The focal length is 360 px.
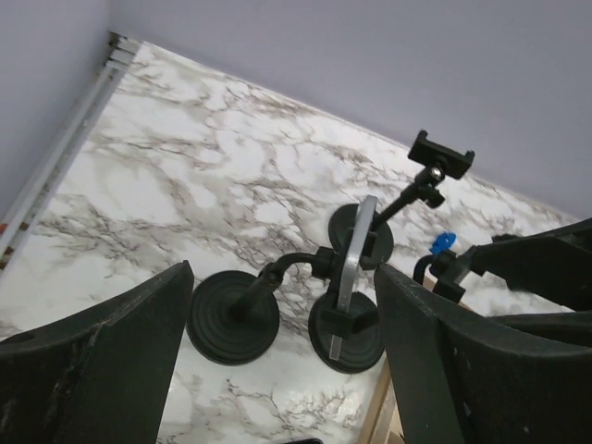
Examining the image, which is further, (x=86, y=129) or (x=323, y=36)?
(x=323, y=36)

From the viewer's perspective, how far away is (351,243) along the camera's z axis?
223 millimetres

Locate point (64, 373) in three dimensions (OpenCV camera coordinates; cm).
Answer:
(-4.5, 2.8, 6.8)

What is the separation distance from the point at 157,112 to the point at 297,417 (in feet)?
1.50

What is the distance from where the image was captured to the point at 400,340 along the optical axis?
114 millimetres

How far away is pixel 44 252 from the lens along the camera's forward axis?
0.39 metres

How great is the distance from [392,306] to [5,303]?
0.40 metres

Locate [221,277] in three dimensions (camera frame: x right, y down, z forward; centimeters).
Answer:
(-9.4, 6.2, 44.5)

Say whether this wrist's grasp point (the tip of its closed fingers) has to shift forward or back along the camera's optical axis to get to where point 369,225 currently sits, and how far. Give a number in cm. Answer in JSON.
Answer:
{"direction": "forward", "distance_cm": 8.2}

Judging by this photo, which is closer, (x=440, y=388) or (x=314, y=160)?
(x=440, y=388)

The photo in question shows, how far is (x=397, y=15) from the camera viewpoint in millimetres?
536

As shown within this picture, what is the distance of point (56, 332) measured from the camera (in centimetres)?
7.8

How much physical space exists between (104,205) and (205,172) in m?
0.14

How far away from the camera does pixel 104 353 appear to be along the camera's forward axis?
0.08 metres

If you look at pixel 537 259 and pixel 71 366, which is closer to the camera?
pixel 71 366

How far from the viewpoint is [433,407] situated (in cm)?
8.7

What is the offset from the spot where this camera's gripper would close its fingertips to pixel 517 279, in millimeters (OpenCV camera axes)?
(160, 19, 103)

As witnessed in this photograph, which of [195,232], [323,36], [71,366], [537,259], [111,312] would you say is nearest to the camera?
[71,366]

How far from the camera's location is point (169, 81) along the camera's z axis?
1.878 ft

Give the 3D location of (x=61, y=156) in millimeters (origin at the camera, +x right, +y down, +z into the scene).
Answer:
(-304, -89, 460)

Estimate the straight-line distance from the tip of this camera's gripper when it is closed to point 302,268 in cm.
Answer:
36.1

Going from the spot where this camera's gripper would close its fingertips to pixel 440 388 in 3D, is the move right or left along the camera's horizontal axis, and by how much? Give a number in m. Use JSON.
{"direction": "right", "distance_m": 0.039}

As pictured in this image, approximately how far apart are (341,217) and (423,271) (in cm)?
22.0

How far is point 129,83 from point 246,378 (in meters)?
0.45

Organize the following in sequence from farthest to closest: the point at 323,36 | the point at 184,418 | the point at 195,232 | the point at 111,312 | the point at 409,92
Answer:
1. the point at 409,92
2. the point at 323,36
3. the point at 195,232
4. the point at 184,418
5. the point at 111,312

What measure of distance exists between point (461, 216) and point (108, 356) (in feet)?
2.36

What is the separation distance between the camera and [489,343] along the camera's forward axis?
68mm
